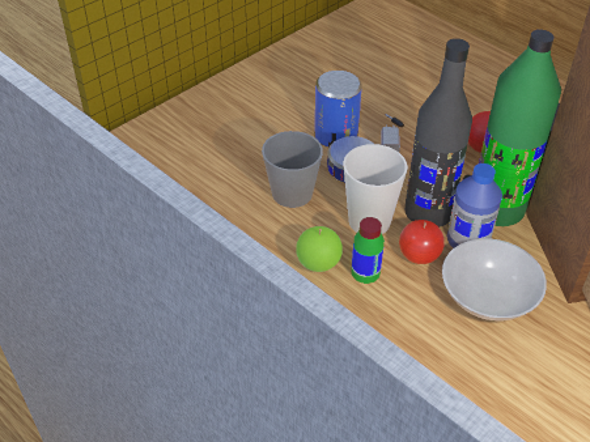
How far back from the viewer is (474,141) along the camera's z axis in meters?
1.318

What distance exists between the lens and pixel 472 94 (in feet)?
4.801

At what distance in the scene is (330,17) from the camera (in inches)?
64.39

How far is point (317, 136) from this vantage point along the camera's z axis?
1.355 meters

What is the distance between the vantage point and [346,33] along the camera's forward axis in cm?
159.7

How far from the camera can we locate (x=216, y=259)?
63.7cm

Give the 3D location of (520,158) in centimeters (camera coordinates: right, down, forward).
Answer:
(31.9, -8.8, 113.0)

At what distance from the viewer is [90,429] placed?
1312 mm

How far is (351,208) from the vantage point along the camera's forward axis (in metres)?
1.187

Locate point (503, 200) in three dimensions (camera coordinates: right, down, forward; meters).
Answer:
(0.310, -0.031, 1.191)
